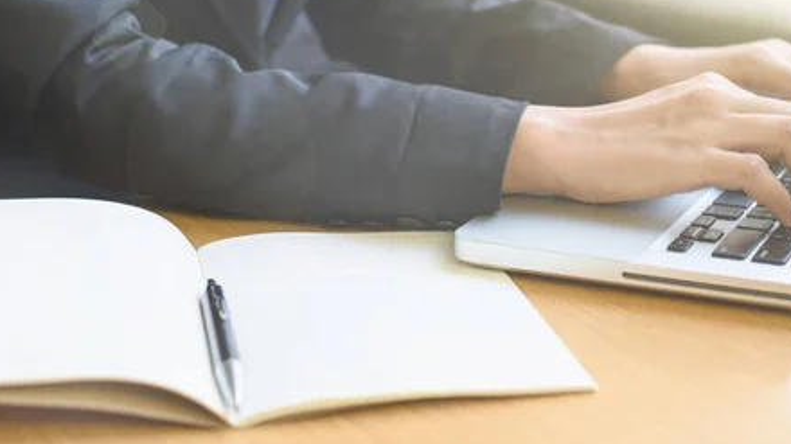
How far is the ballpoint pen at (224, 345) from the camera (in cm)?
46.0
